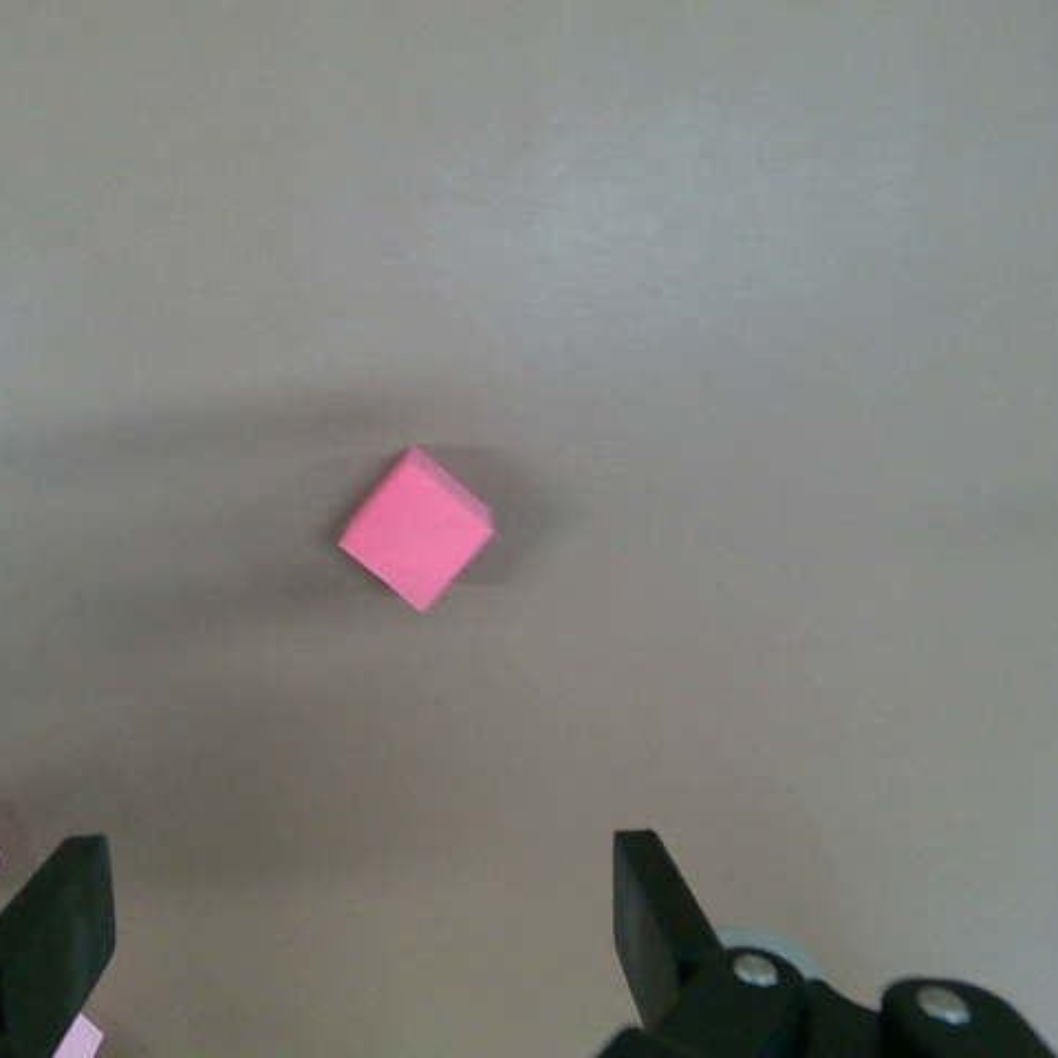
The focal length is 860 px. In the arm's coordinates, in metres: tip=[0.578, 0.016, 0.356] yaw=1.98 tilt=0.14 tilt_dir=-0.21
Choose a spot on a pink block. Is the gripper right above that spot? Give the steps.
Pink block: pixel (419, 530)
Where the gripper would land: (441, 515)
Error right in the picture ≈ -0.012 m
Error up in the picture ≈ -0.008 m
Picture right, in the arm's axes = (cos(yaw), sin(yaw)) = (cos(1.98), sin(1.98)) = (-0.398, 0.917)
Picture up, in the arm's axes = (-sin(yaw), cos(yaw)) = (-0.917, -0.398)
Move = error right * picture right + error up * picture up = -0.012 * (-0.398, 0.917) + (-0.008) * (-0.917, -0.398) = (0.012, -0.008) m
Target = tip + move = (0.578, 0.016) + (0.012, -0.008) = (0.590, 0.008) m
Length of the move = sqrt(0.012^2 + (-0.008)^2) = 0.014 m
Lined up (within 0.02 m)? 0.014 < 0.02, so yes
